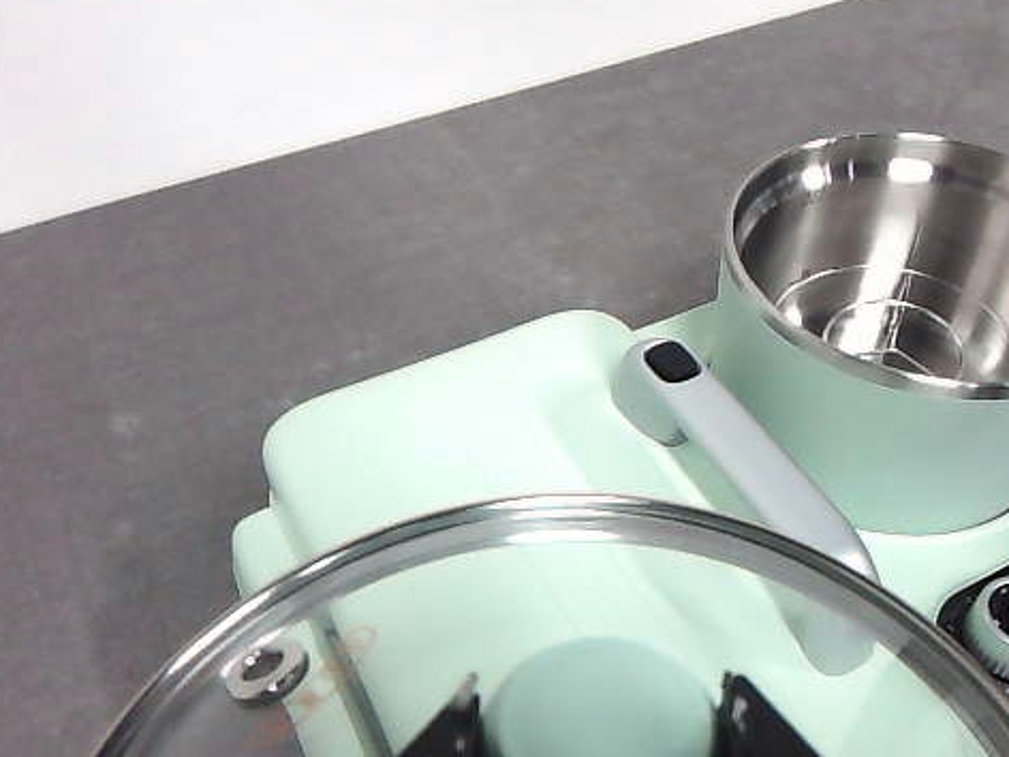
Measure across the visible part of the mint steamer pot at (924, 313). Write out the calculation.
Actual size ≈ 16.9 cm
Edges: (907, 532), (998, 153)
Apparent size = √((998 − 907)² + (532 − 153)²) = 390 px
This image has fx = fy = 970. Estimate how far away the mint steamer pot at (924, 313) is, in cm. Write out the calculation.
Distance = focal length × actual size ÷ apparent size = 970 × 16.9 ÷ 390 = 42.0 cm
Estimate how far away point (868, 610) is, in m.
0.186
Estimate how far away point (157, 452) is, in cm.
48.7
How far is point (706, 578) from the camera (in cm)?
21.5
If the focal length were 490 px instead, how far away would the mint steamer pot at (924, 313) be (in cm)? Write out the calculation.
Distance = focal length × actual size ÷ apparent size = 490 × 16.9 ÷ 390 = 21.2 cm
